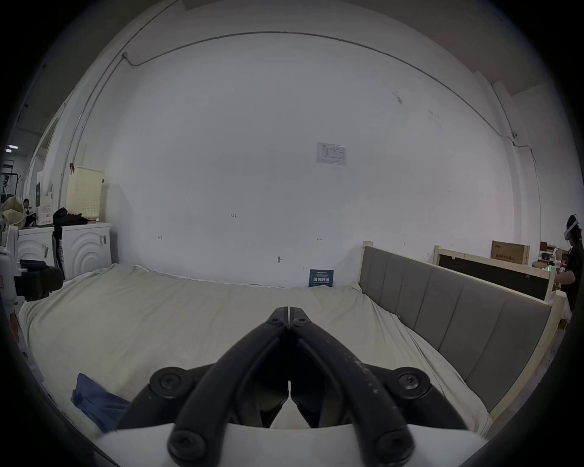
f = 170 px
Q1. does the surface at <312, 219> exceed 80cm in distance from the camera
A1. Yep.

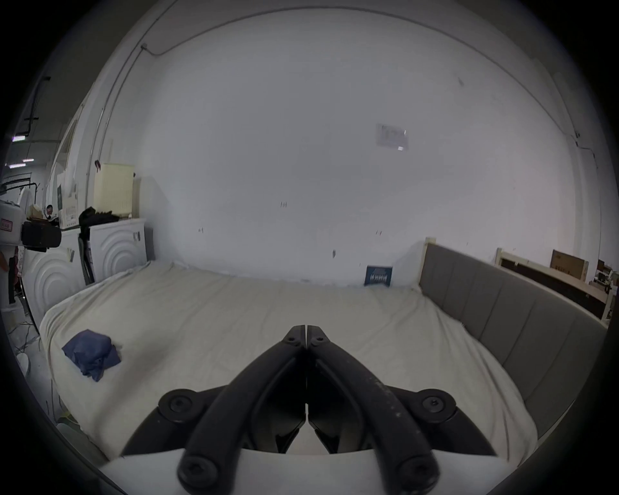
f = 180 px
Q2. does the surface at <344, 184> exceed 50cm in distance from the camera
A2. Yep.

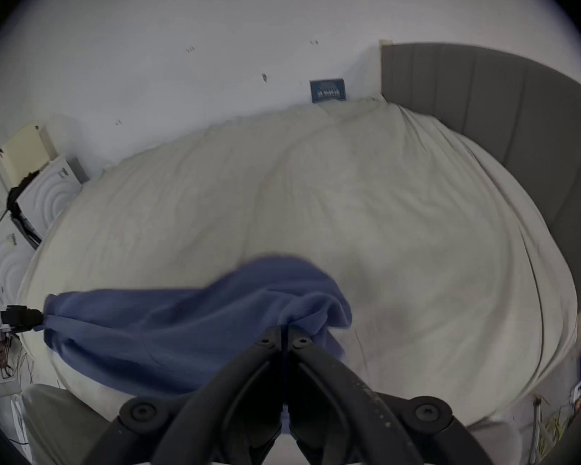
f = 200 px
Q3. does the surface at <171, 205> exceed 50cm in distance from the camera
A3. Nope.

